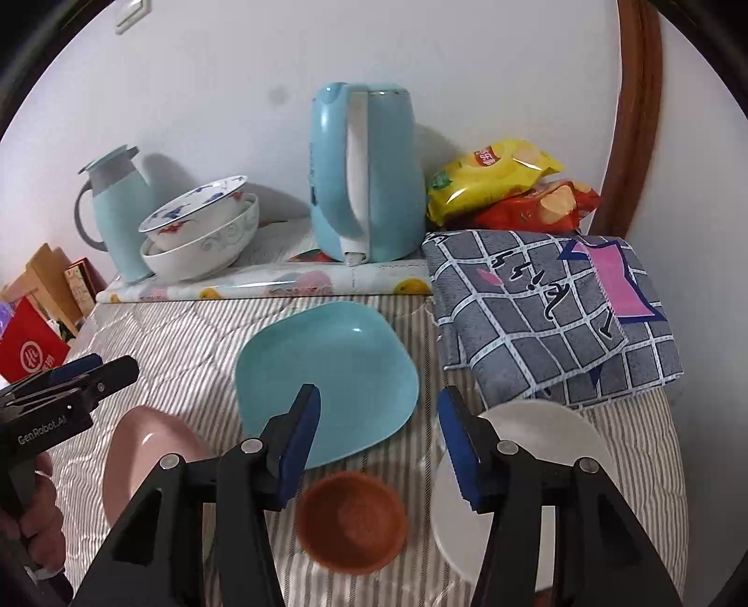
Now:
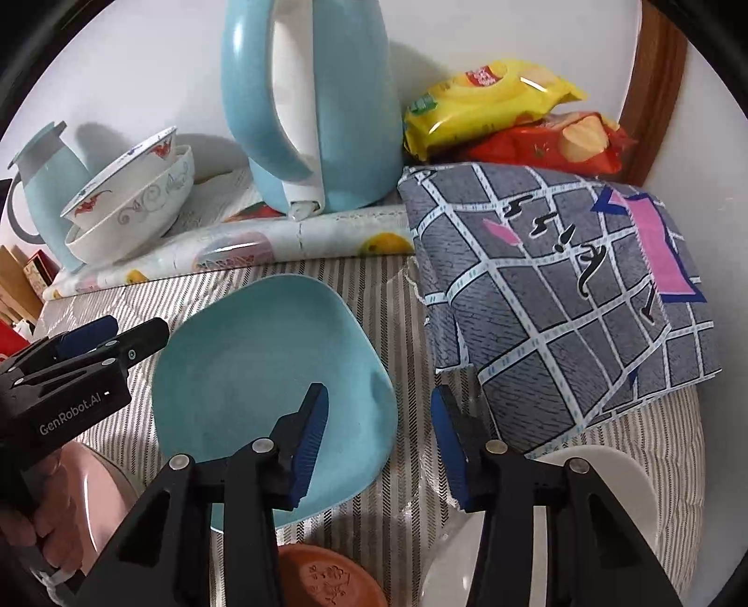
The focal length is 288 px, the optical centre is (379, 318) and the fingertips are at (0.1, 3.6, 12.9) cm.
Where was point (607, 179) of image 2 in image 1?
[576, 233]
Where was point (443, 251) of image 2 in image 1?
[450, 289]
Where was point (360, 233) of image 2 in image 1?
[395, 278]
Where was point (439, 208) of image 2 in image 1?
[448, 261]
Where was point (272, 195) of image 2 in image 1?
[328, 245]
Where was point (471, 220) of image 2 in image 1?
[468, 269]
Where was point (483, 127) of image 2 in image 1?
[485, 199]
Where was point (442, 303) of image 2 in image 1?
[449, 323]
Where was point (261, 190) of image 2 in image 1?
[318, 240]
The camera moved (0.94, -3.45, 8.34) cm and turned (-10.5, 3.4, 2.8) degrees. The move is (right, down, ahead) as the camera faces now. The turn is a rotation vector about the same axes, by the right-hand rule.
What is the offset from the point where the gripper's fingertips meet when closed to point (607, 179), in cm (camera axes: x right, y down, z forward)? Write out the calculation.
Same point in image 1: (576, 233)
Lens distortion: too large to triangulate
Estimated depth ~ 14.7 cm
Right of the camera ~ 17.3 cm
Down from the camera ~ -10.5 cm
From the fingertips = (right, down, depth) - fingertips = (17.3, -10.5, 14.7) - (0.1, 3.6, 12.9) = (17.2, -14.1, 1.8) cm
If I closed now, would that point be between the fingertips? no
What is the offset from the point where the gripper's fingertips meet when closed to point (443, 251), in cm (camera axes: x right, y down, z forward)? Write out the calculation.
Same point in image 1: (450, 289)
Lens distortion: small
Without the rotation = (450, 289) rotated by (10.5, -3.4, -2.8) degrees = (432, 232)
Shift in y = 232 - 251 = -19 px
Pixels from centre = 232 - 318 = -86 px
Depth = (focal length * move down - pixels from centre * move ahead) / shift = (288 * (-3.45) - (-86) * 8.34) / (-19) = (-993.6 - (-717.24)) / (-19) = -276.36 / (-19) = 14.5 cm
Right of the camera ~ 3.4 cm
Down from the camera ~ -3.5 cm
From the fingertips = (right, down, depth) - fingertips = (3.4, -3.5, 14.5) - (0.1, 3.6, 12.9) = (3.3, -7.1, 1.6) cm
If I closed now, would that point be between the fingertips? no
